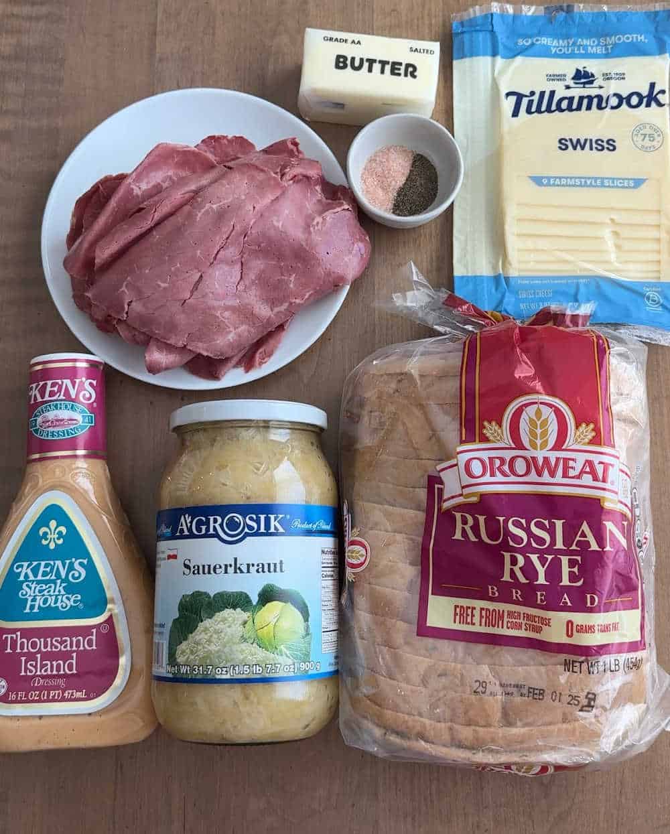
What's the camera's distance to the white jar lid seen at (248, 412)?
Approximately 21.5 in.
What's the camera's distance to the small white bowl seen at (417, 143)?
Approximately 25.0 in.
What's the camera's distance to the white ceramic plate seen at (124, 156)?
Approximately 24.9 in.
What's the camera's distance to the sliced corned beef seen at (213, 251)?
Approximately 23.1 in.
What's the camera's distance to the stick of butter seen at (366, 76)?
Approximately 24.5 in.
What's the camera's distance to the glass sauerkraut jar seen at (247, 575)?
Approximately 20.9 in.
